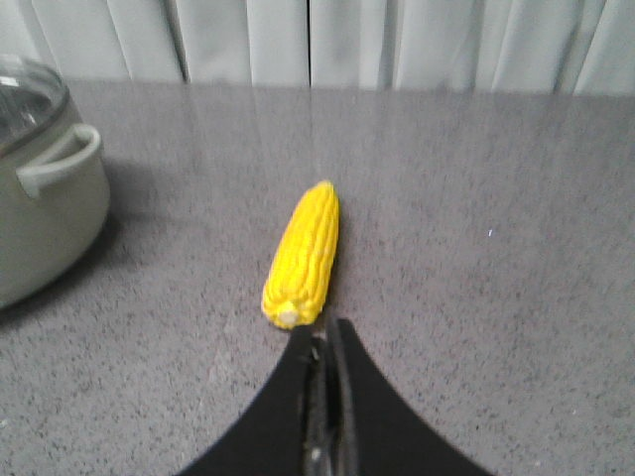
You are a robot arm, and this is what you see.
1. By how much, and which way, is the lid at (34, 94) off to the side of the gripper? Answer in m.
left by 0.260
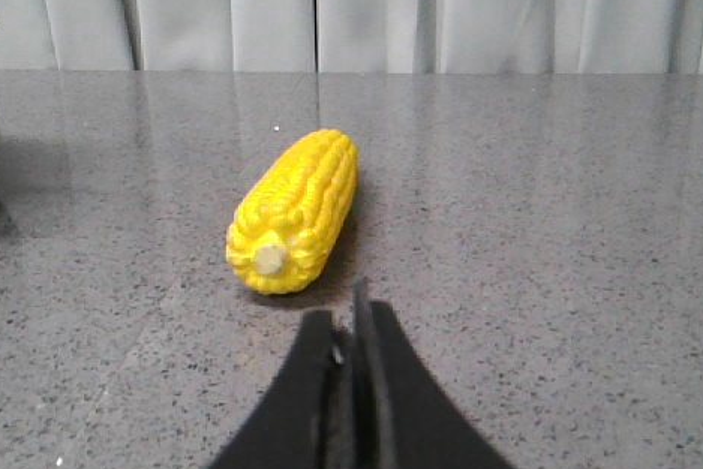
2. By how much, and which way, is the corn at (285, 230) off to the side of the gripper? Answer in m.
left by 0.026
